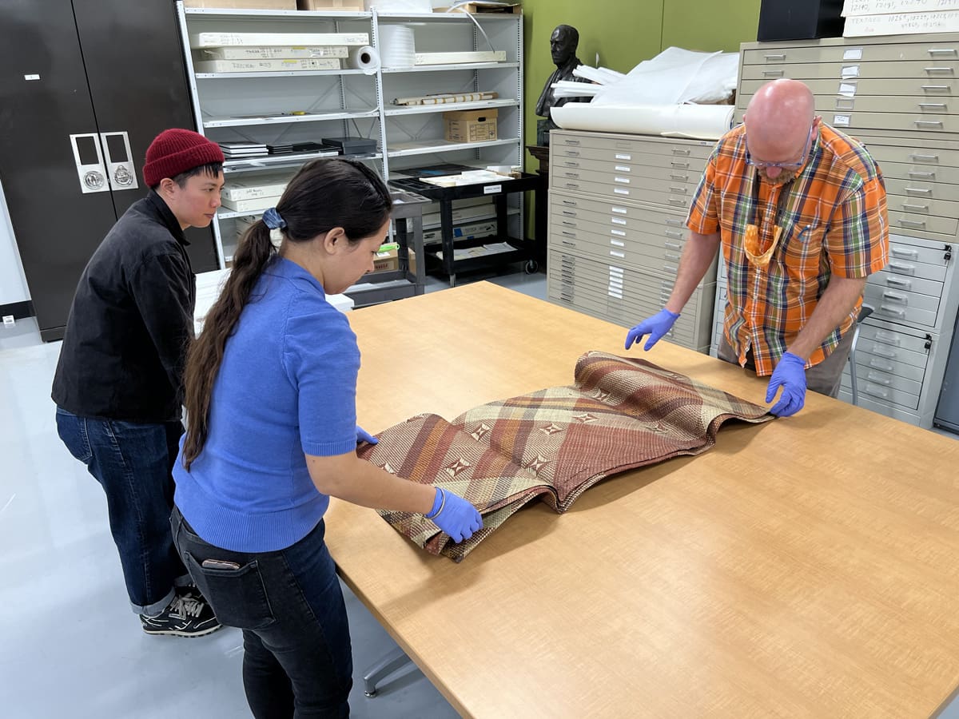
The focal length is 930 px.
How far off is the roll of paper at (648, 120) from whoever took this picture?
4.05m
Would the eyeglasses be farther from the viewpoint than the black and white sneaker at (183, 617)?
no
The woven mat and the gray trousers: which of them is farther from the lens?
the gray trousers
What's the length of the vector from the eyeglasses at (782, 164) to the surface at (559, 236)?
2.81m
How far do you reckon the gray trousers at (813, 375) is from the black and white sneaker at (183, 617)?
1.77m
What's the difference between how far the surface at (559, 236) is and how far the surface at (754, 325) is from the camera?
2.56m
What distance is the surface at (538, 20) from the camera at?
5.54m
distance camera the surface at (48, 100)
4.29m
